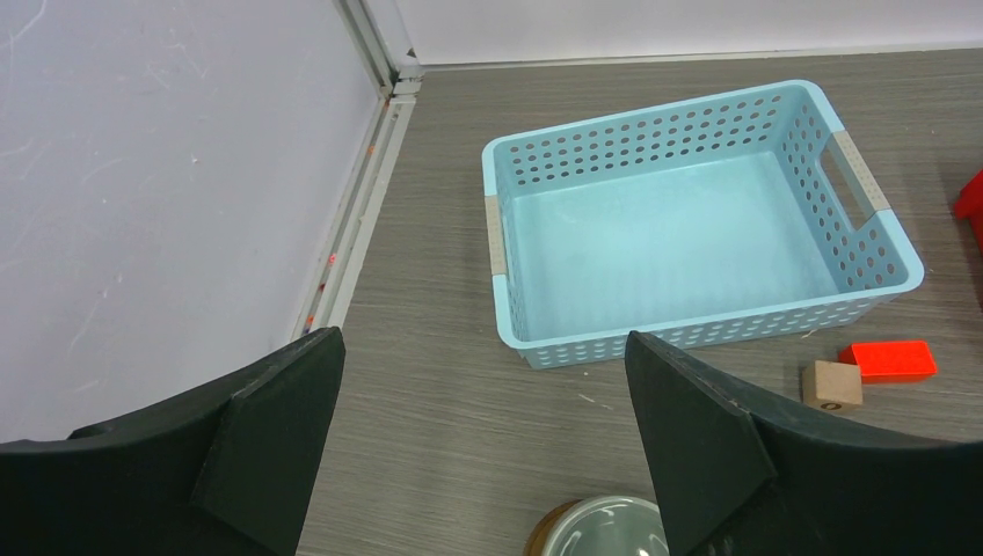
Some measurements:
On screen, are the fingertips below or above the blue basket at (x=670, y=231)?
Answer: Below
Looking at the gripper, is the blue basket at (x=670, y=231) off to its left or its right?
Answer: Right
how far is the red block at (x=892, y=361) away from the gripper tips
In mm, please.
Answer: 372 mm
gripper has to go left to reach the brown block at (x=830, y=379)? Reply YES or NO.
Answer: NO
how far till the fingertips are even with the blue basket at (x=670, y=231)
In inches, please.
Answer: 10.2 in
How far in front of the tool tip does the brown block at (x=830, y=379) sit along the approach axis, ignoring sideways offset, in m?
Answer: 0.096 m
